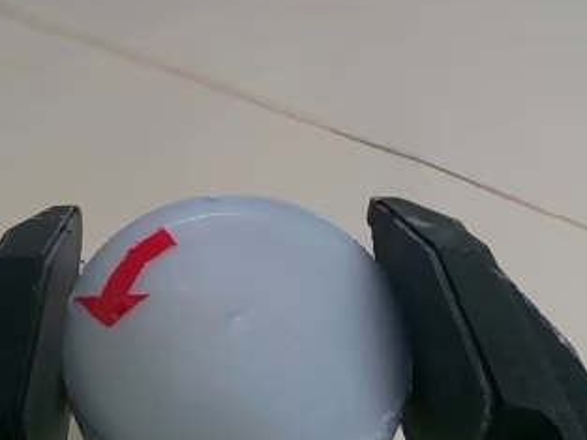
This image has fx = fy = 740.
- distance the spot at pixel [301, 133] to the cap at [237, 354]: 17 inches
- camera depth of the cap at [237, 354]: 4 inches
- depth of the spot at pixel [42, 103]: 21 inches
